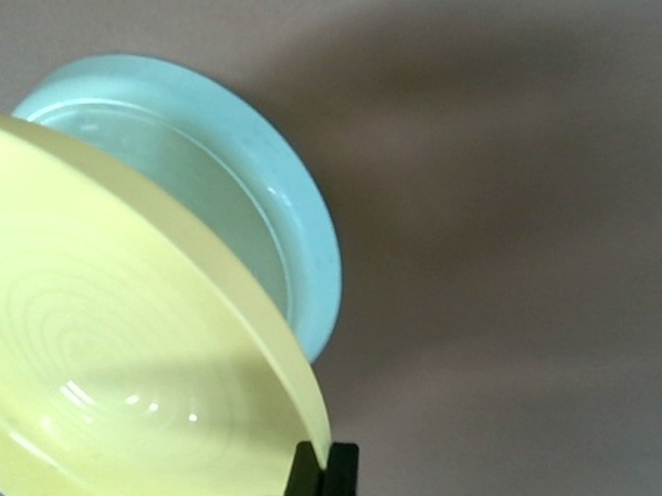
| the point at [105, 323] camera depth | 17.1 cm |
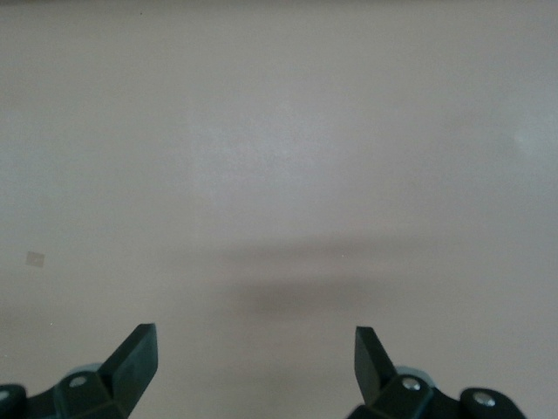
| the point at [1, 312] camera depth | 58.0 cm |
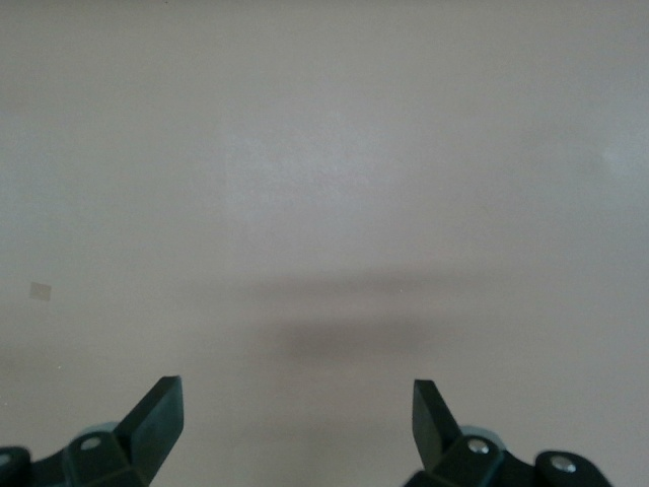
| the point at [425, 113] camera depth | 55.6 cm |
